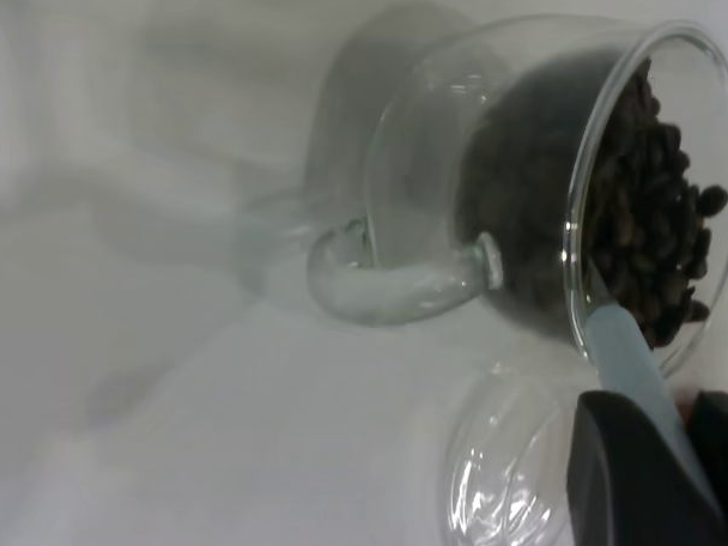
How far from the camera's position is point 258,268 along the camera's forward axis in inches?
7.70

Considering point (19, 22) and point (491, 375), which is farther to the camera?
point (491, 375)

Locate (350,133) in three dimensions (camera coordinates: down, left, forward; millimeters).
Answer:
(-39, 4, 208)

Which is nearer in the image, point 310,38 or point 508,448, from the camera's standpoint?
point 310,38

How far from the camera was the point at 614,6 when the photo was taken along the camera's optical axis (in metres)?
0.281

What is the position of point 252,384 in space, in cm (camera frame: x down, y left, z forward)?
(3.1, 3.1, 20.1)

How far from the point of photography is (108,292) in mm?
170

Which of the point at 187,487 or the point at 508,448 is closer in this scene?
the point at 187,487

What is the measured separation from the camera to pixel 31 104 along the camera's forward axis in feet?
0.499

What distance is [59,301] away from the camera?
0.535ft

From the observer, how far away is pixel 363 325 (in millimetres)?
220

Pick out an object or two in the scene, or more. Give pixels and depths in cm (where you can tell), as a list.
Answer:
- spoon (636, 366)
- beans (654, 212): 18.1 cm

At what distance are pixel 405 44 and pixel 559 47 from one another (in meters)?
0.075

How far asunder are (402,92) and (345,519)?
0.441 ft

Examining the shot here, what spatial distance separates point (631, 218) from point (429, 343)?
91 mm

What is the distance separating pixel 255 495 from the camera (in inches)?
8.24

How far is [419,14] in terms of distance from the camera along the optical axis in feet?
0.711
